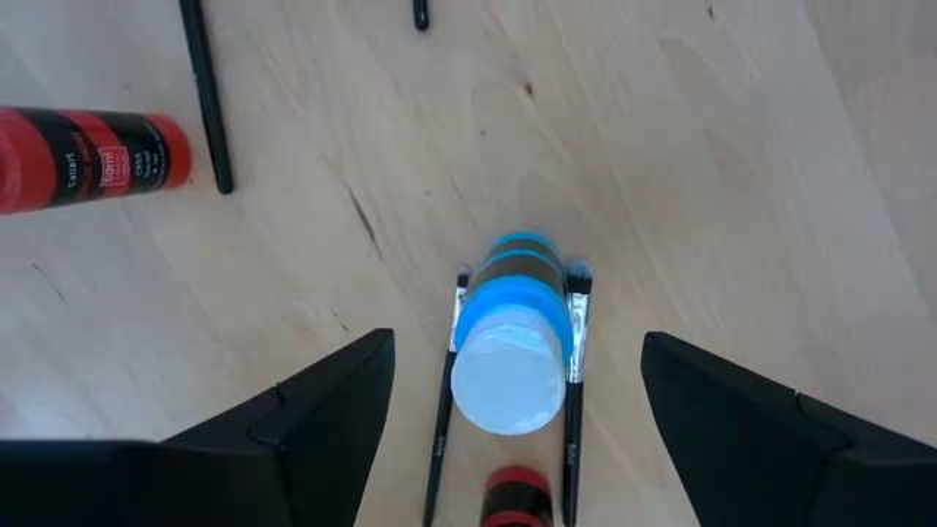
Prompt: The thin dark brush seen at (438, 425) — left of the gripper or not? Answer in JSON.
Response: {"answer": true}

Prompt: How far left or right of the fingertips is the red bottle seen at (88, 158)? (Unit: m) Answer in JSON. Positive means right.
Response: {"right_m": -0.143}

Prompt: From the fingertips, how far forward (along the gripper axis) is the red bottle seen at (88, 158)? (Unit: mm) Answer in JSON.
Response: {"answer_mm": 67}

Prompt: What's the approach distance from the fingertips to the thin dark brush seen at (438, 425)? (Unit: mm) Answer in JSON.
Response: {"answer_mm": 92}

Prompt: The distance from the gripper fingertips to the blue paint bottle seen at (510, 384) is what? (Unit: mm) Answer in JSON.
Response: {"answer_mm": 8}

